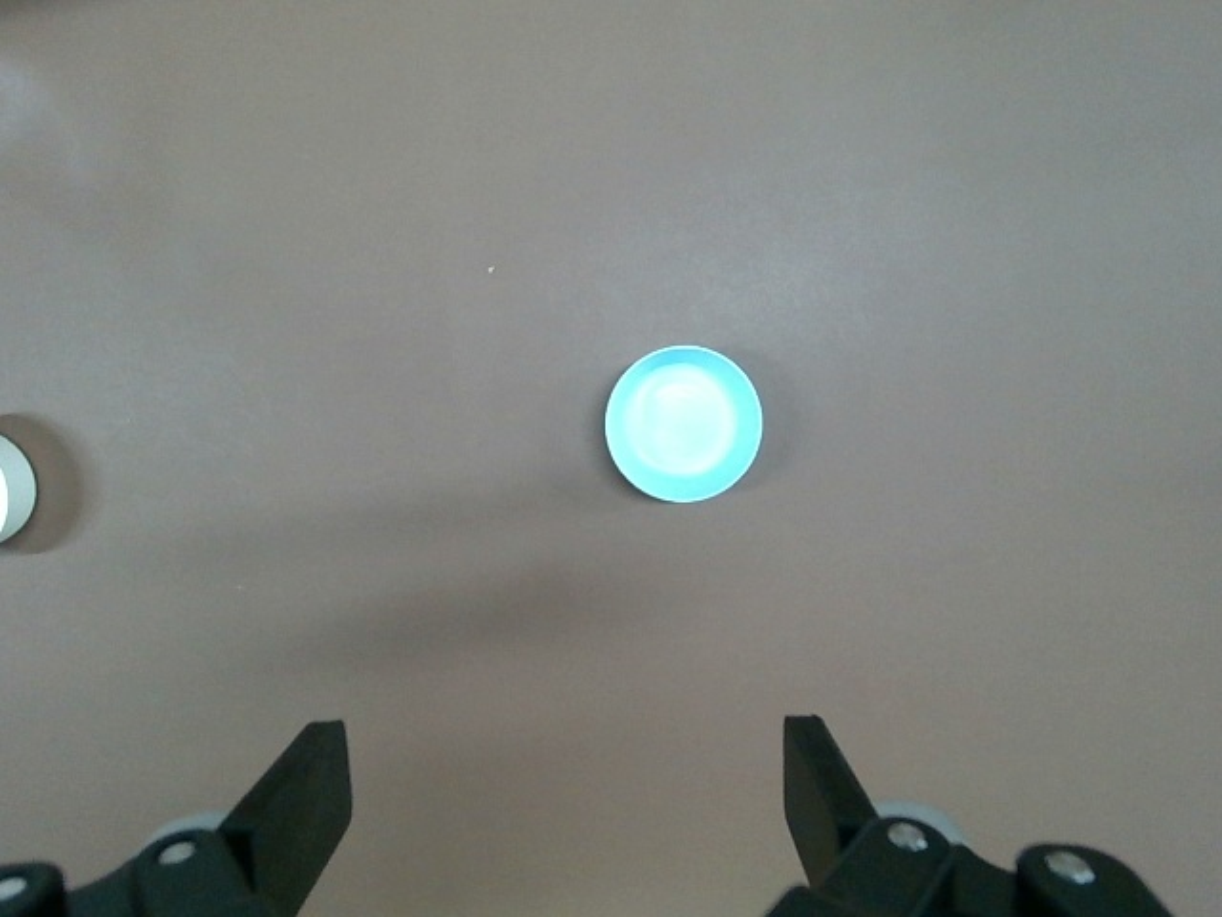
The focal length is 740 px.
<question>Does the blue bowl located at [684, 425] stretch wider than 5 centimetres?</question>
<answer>yep</answer>
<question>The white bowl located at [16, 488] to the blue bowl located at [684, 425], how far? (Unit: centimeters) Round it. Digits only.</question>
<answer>55</answer>
